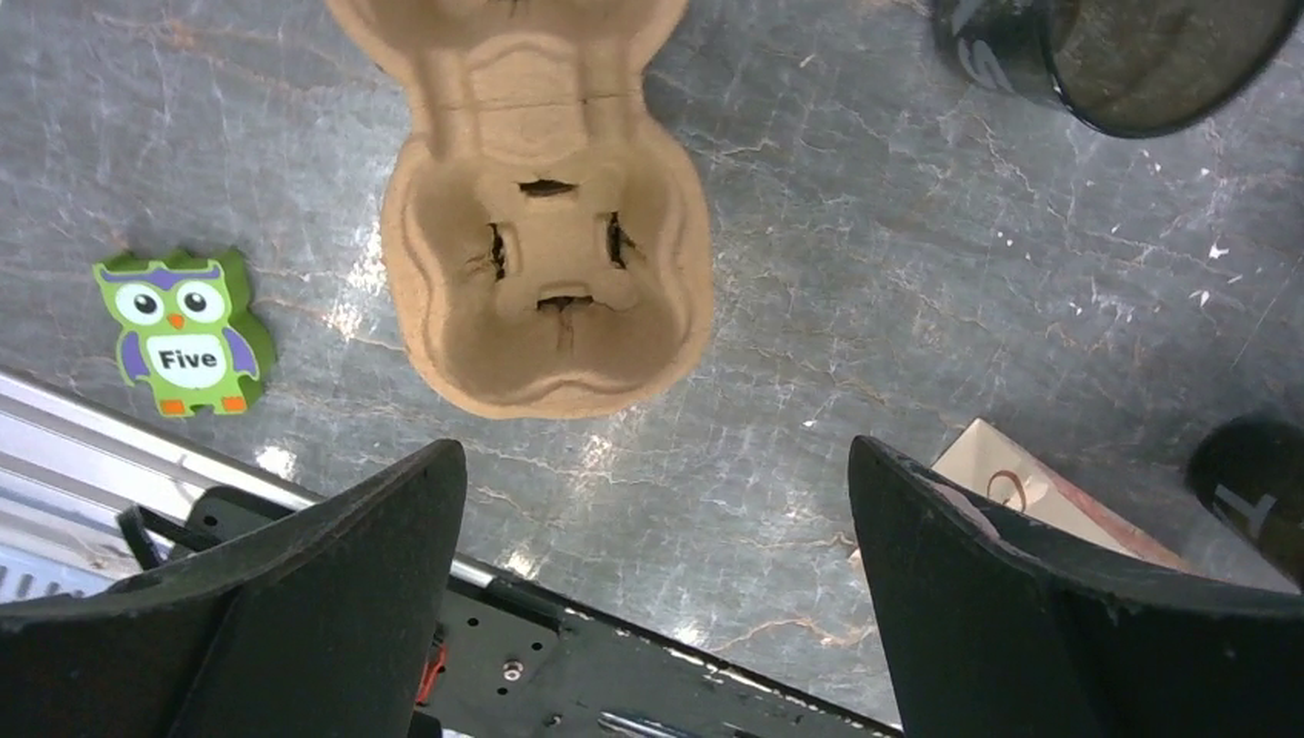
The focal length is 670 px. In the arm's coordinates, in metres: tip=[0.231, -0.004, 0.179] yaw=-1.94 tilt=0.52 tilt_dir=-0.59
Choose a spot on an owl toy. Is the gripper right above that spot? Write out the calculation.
Owl toy: at (182, 331)
Spot straight below the gripper: (615, 300)
Gap right in the image ≈ -0.179 m
Gap up in the image ≈ -0.012 m
Image right, in the arm's axes = (cos(yaw), sin(yaw)) = (cos(-1.94), sin(-1.94)) = (-0.361, -0.933)
Image up, in the arm's axes = (-sin(yaw), cos(yaw)) = (0.933, -0.361)
Move = gap right × image right + gap up × image up = -0.179 × (-0.361, -0.933) + (-0.012) × (0.933, -0.361) = (0.053, 0.171) m
New position = tip + move = (0.231, -0.004) + (0.053, 0.171) = (0.284, 0.167) m
Distance to move = √(0.053² + 0.171²) = 0.179 m
Lined up (within 0.02 m)? 0.179 ≥ 0.02, so no
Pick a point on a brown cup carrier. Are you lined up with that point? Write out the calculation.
Brown cup carrier: at (546, 277)
Spot straight below the gripper: (615, 300)
Gap right in the image ≈ -0.027 m
Gap up in the image ≈ 0.010 m
Image right, in the arm's axes = (cos(yaw), sin(yaw)) = (cos(-1.94), sin(-1.94)) = (-0.361, -0.933)
Image up, in the arm's axes = (-sin(yaw), cos(yaw)) = (0.933, -0.361)
Move = gap right × image right + gap up × image up = -0.027 × (-0.361, -0.933) + 0.010 × (0.933, -0.361) = (0.019, 0.022) m
New position = tip + move = (0.231, -0.004) + (0.019, 0.022) = (0.250, 0.018) m
Distance to move = √(0.019² + 0.022²) = 0.029 m
Lined up (within 0.02 m)? 0.029 ≥ 0.02, so no
